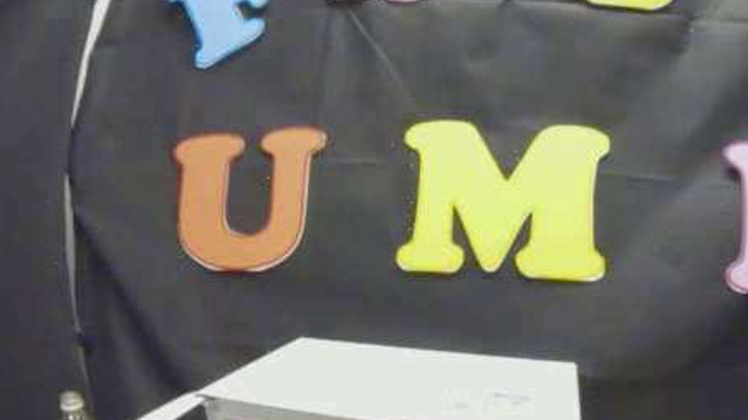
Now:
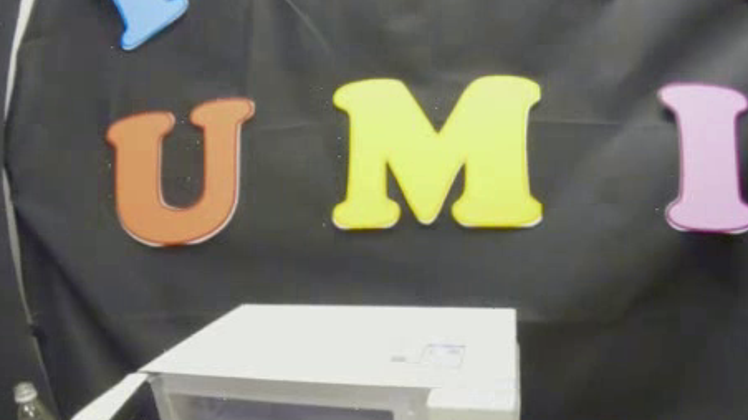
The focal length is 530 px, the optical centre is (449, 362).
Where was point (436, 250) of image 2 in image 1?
[498, 299]
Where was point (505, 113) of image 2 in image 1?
[574, 164]
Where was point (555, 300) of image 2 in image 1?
[613, 356]
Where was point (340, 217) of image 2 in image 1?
[404, 258]
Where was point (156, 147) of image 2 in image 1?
[223, 170]
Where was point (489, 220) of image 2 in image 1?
[552, 272]
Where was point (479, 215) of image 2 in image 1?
[542, 266]
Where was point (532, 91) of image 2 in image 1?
[600, 143]
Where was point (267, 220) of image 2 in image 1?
[331, 255]
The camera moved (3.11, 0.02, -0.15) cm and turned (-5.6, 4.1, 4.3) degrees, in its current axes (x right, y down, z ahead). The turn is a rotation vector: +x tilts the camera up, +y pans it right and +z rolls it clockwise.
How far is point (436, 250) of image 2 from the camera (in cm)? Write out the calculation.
Same point in image 1: (498, 299)
Lens distortion: too large to triangulate
Depth by eye ≈ 90.6 cm
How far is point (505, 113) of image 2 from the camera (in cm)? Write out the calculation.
Same point in image 1: (574, 164)
Lens distortion: too large to triangulate
Depth by eye ≈ 81.5 cm
